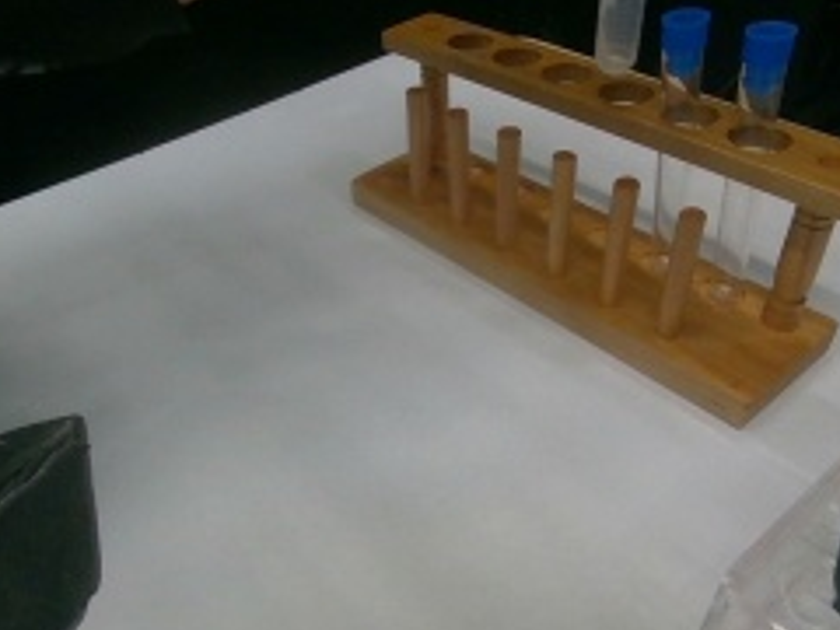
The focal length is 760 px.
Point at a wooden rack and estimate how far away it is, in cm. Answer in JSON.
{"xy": [561, 253], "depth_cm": 33.2}
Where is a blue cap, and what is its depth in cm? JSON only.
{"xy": [684, 22], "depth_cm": 27.1}
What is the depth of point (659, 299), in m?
0.328
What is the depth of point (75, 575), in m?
0.082
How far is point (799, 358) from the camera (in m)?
0.297
